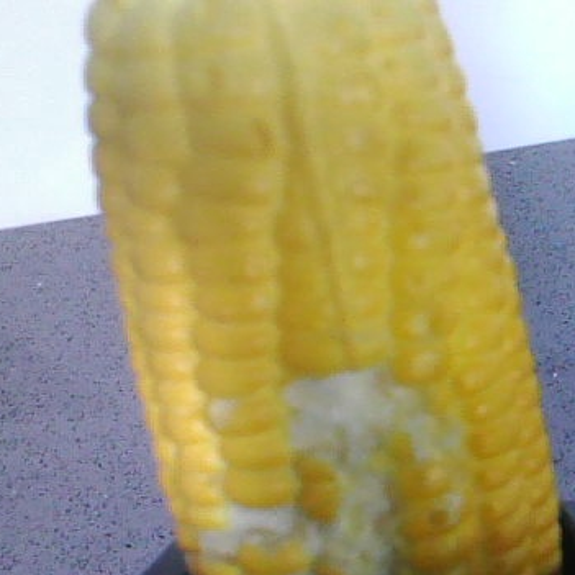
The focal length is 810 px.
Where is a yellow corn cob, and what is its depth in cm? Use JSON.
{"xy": [315, 269], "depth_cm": 8.5}
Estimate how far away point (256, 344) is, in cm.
8.6
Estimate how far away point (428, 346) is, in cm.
8.9
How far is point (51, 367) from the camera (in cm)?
50.0
